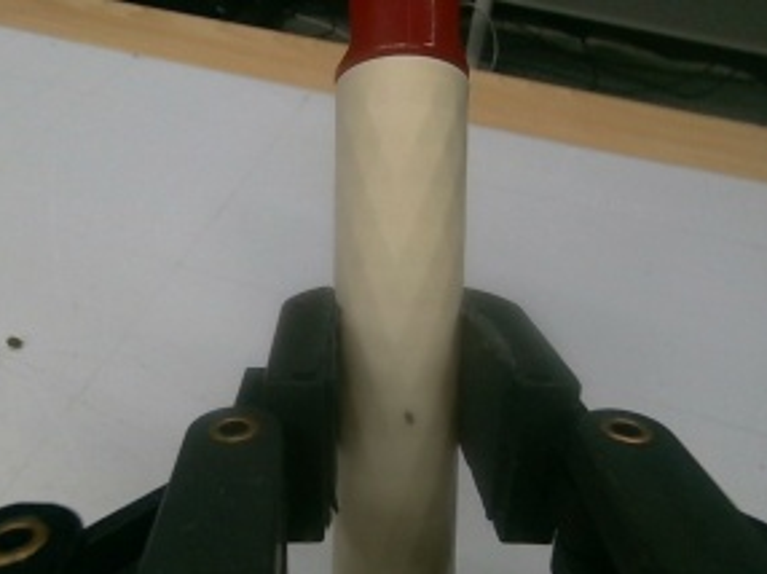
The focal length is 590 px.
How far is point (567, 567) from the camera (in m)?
0.074
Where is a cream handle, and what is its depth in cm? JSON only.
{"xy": [398, 269], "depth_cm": 8.9}
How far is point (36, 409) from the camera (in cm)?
20.4
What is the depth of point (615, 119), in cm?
35.8
